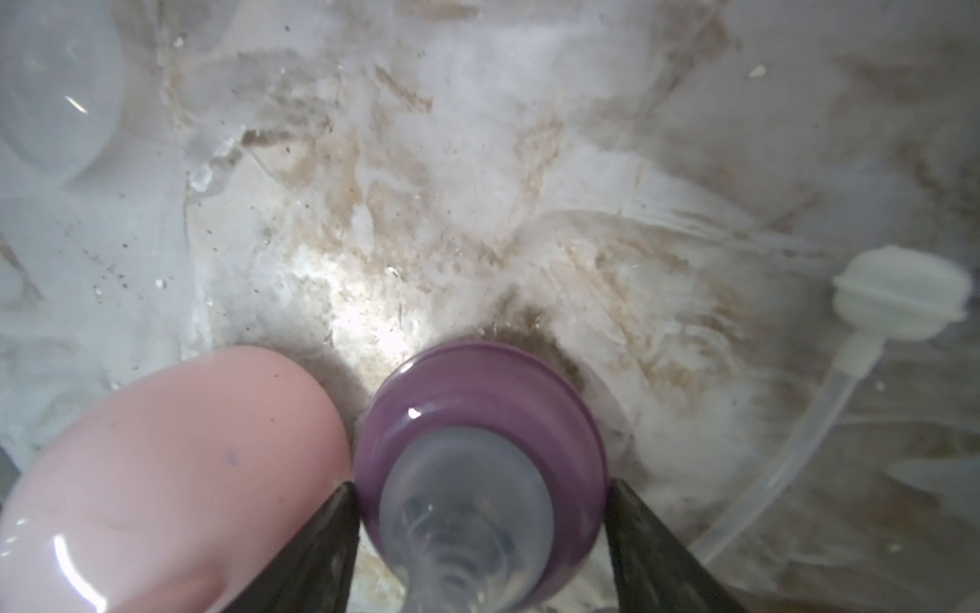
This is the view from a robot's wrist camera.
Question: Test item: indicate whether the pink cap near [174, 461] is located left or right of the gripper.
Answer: Left

